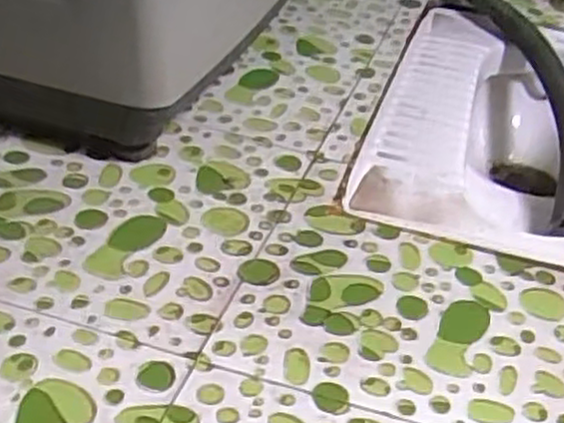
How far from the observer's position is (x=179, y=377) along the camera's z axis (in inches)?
22.59

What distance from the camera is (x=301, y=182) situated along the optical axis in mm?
773

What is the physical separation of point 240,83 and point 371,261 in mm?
329

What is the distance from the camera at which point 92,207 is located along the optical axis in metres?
0.723

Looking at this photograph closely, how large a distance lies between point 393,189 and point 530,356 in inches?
9.56

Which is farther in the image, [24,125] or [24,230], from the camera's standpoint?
[24,125]

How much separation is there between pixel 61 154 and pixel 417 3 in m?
0.602

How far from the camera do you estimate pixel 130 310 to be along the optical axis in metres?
0.626

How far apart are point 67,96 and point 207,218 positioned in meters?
0.168

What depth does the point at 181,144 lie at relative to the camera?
0.807m

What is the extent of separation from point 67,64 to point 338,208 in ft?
0.909

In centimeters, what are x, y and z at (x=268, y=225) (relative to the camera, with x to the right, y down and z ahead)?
(-1.2, 1.4, 71.9)

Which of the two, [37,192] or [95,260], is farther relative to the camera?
[37,192]

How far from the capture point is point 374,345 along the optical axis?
60.3cm

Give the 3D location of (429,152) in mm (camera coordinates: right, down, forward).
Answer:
(164, -66, 835)

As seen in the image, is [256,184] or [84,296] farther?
[256,184]

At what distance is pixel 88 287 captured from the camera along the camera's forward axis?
0.641 meters

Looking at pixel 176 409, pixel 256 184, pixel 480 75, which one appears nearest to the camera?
pixel 176 409

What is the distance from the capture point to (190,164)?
2.571 ft

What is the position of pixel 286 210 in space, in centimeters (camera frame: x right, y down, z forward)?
(0.5, -0.1, 74.1)

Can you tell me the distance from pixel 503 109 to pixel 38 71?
25.90 inches

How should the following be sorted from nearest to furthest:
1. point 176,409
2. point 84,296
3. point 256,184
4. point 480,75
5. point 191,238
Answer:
point 176,409 < point 84,296 < point 191,238 < point 256,184 < point 480,75

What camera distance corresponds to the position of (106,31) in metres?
0.680
